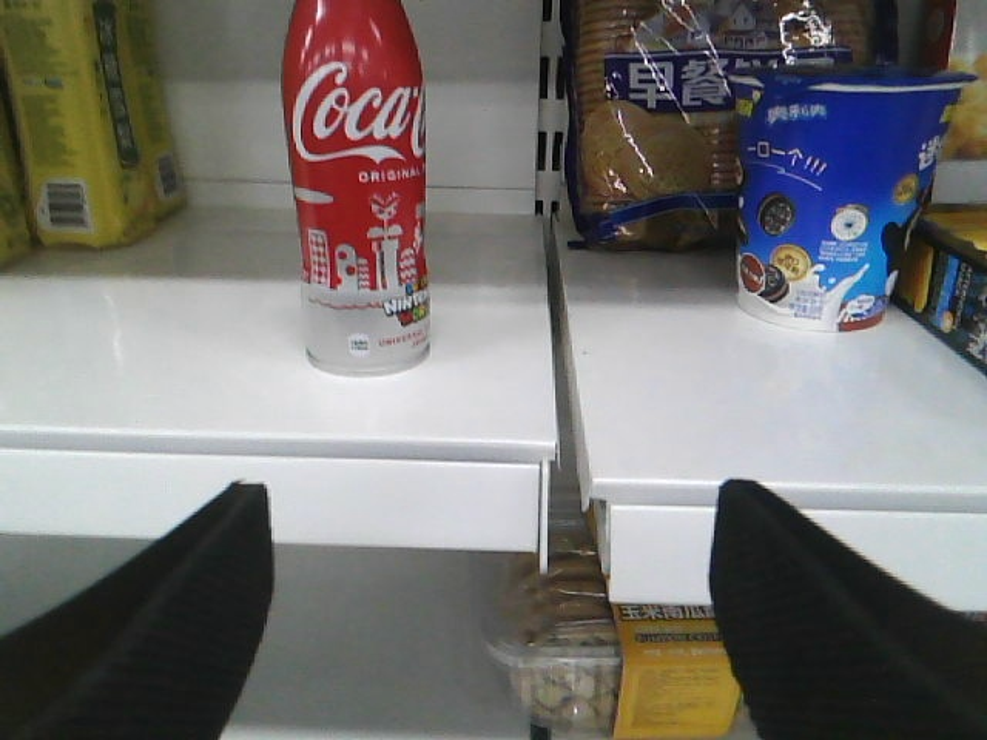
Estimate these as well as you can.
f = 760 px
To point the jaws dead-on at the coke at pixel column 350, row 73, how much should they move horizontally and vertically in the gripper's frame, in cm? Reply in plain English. The in-plane displacement from the gripper axis to the coke at pixel column 350, row 73 amounts to 4.7 cm to the left and 6.6 cm up.
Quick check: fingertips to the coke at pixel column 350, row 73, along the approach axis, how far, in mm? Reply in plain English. The along-axis distance from the fingertips to the coke at pixel column 350, row 73 works out to 175 mm.
